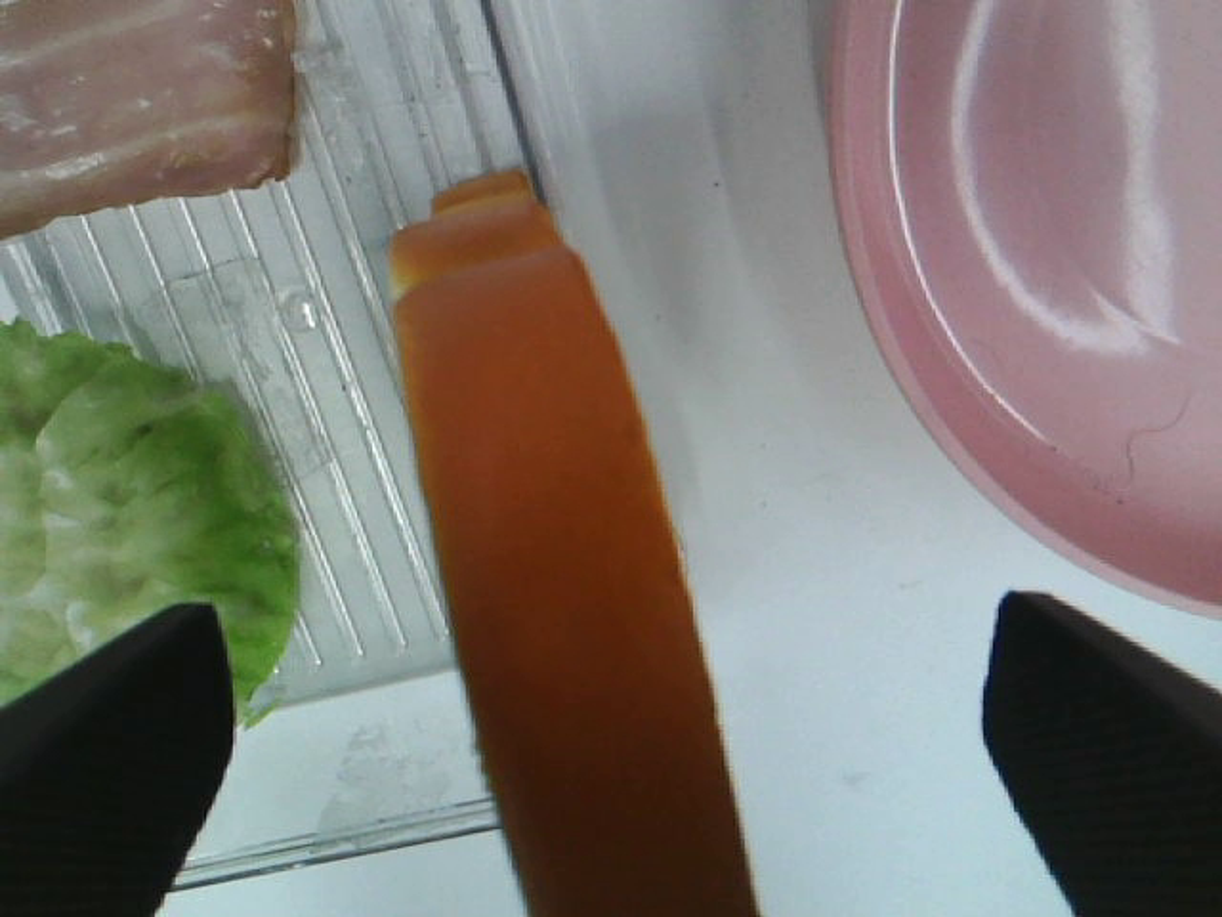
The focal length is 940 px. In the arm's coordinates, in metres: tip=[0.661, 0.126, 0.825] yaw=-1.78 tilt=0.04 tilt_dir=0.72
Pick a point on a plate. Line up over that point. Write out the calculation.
Plate: pixel (1028, 144)
Going straight down, the gripper lands at: (615, 421)
Gap right in the image ≈ 0.078 m
Gap up in the image ≈ 0.061 m
Image right, in the arm's axes = (cos(yaw), sin(yaw)) = (cos(-1.78), sin(-1.78)) = (-0.208, -0.978)
Image up, in the arm's axes = (-sin(yaw), cos(yaw)) = (0.978, -0.208)
Move = gap right × image right + gap up × image up = 0.078 × (-0.208, -0.978) + 0.061 × (0.978, -0.208) = (0.043, -0.089) m
New position = tip + move = (0.661, 0.126) + (0.043, -0.089) = (0.704, 0.037) m
Distance to move = √(0.043² + (-0.089)²) = 0.099 m
Already lined up (within 0.02 m)? 0.099 ≥ 0.02, so no
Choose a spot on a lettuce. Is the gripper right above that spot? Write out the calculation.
Lettuce: pixel (142, 495)
Going straight down, the gripper lands at: (615, 421)
Gap right in the image ≈ -0.101 m
Gap up in the image ≈ -0.016 m
Image right, in the arm's axes = (cos(yaw), sin(yaw)) = (cos(-1.78), sin(-1.78)) = (-0.208, -0.978)
Image up, in the arm's axes = (-sin(yaw), cos(yaw)) = (0.978, -0.208)
Move = gap right × image right + gap up × image up = -0.101 × (-0.208, -0.978) + (-0.016) × (0.978, -0.208) = (0.005, 0.102) m
New position = tip + move = (0.661, 0.126) + (0.005, 0.102) = (0.666, 0.228) m
Distance to move = √(0.005² + 0.102²) = 0.102 m
Lined up (within 0.02 m)? 0.102 ≥ 0.02, so no
